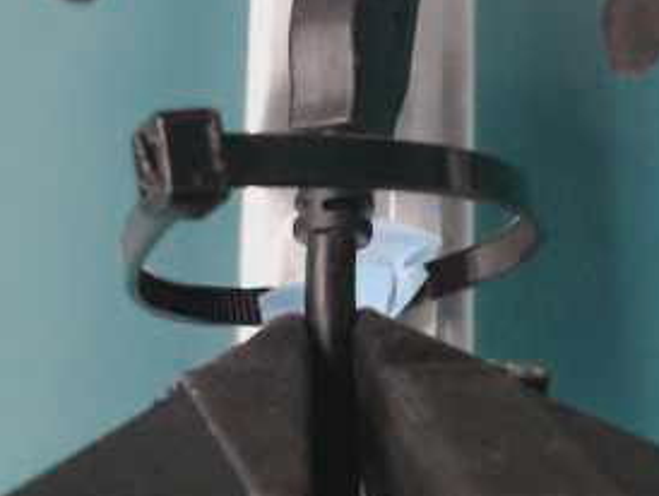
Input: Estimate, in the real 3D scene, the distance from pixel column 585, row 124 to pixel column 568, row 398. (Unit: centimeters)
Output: approx. 4.1 centimeters
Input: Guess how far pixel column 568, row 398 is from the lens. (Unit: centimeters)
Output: approx. 21.9 centimeters
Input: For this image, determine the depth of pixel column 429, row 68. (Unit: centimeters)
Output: approx. 20.3 centimeters
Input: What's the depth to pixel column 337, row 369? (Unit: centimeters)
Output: approx. 14.7 centimeters
